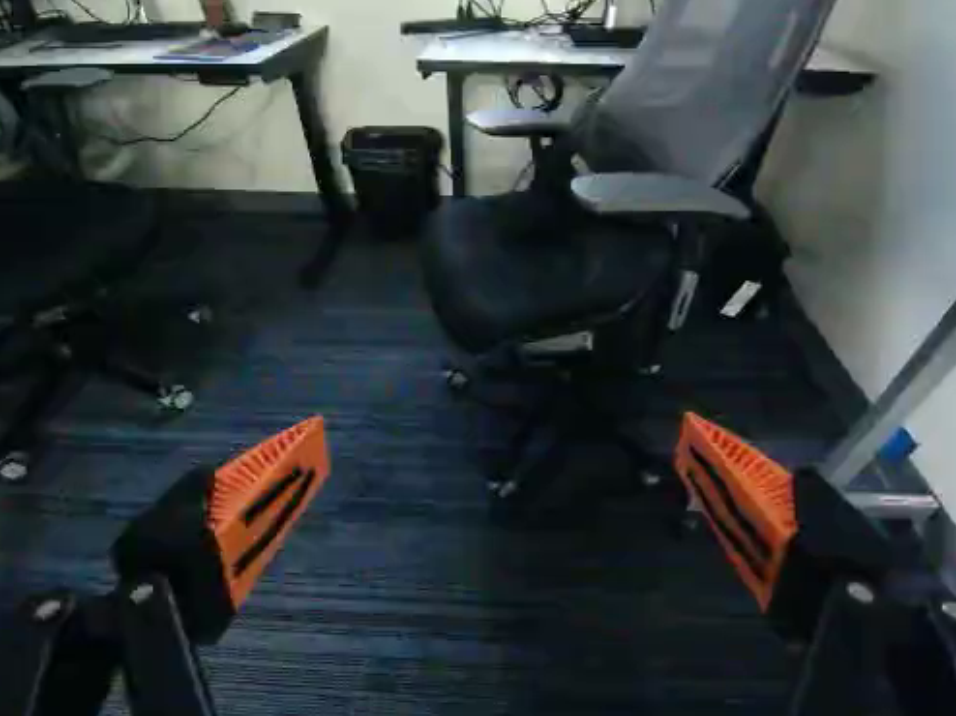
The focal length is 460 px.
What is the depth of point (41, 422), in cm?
123.1
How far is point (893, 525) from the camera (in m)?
1.052
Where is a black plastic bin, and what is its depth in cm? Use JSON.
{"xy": [391, 182], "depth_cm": 179.4}
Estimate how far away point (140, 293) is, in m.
1.655
